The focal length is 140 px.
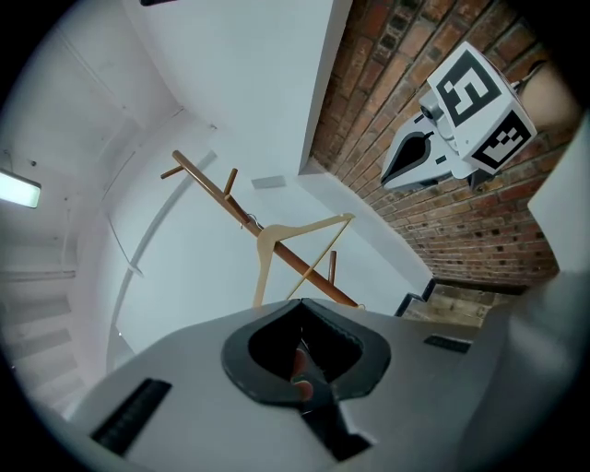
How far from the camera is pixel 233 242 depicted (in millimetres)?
906

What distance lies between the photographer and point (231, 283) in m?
0.88

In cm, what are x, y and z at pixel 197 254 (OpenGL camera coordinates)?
(-71.3, -14.5, -88.1)

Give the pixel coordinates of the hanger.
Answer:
[268, 237]

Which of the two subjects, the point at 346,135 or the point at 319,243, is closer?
the point at 346,135

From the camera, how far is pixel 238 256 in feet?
2.95

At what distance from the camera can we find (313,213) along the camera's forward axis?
3.179 ft

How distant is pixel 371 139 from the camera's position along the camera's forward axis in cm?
46.5

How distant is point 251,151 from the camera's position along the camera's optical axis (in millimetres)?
858

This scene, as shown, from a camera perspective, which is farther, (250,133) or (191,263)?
(191,263)

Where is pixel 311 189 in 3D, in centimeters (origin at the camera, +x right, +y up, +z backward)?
(9.4, 28.9, -85.3)

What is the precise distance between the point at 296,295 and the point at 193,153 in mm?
1398

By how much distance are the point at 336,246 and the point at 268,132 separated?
0.77 meters

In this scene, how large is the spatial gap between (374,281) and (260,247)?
85.0cm

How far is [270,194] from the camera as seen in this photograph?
965 millimetres

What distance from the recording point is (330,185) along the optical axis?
85.6cm

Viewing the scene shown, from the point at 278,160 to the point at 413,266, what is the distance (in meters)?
1.22

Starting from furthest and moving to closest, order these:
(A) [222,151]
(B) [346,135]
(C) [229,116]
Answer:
(A) [222,151] → (C) [229,116] → (B) [346,135]

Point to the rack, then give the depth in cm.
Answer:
[207, 189], 37.0 cm
